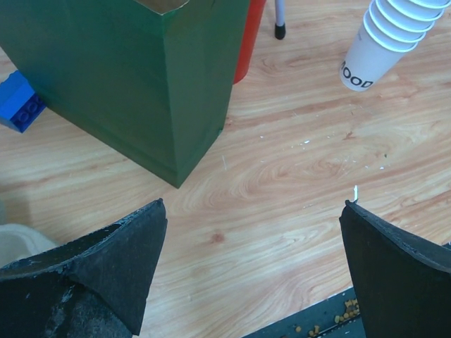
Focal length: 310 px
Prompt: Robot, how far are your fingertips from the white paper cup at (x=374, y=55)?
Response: approx 40.3 cm

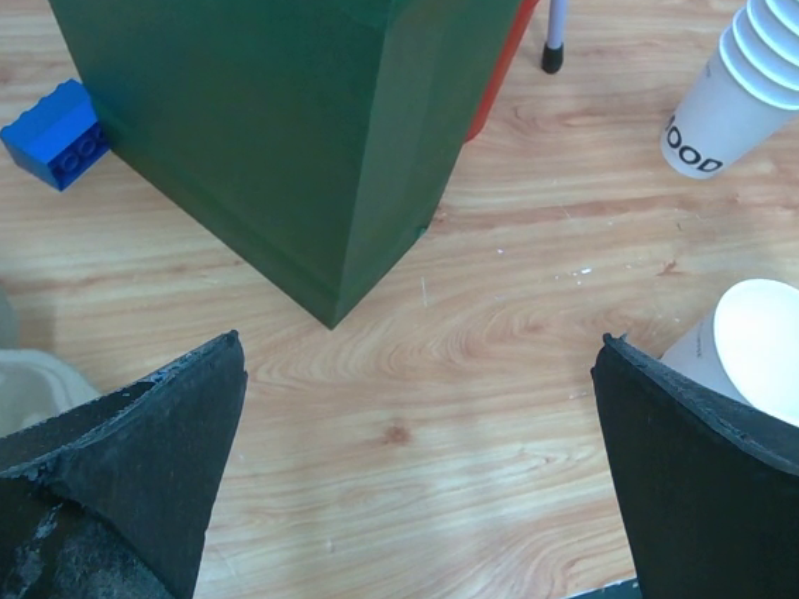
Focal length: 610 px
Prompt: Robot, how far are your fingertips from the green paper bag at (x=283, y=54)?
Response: approx 13.3 cm

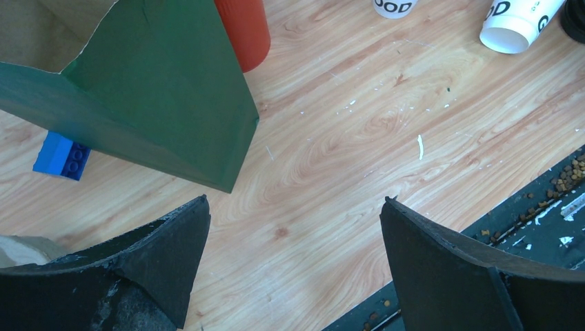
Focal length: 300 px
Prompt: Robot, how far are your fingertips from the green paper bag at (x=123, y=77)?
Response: approx 11.0 cm

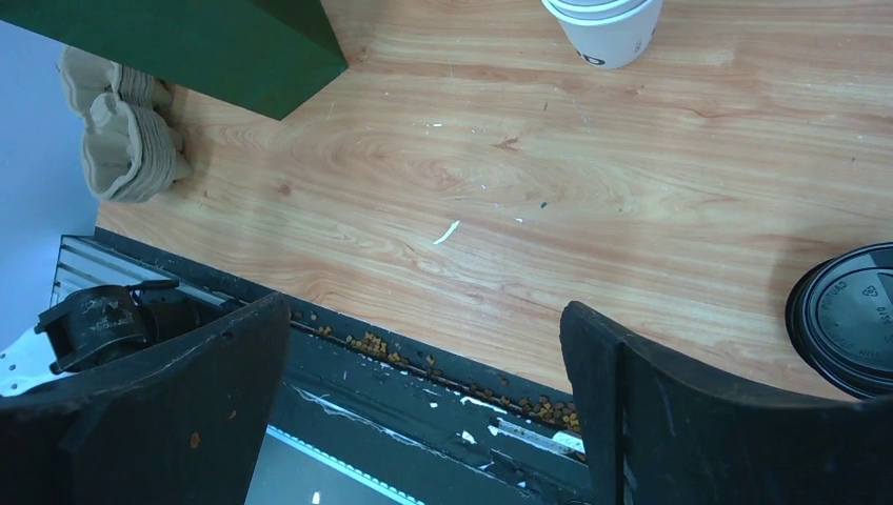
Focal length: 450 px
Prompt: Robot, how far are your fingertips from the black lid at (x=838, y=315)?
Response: approx 29.1 cm

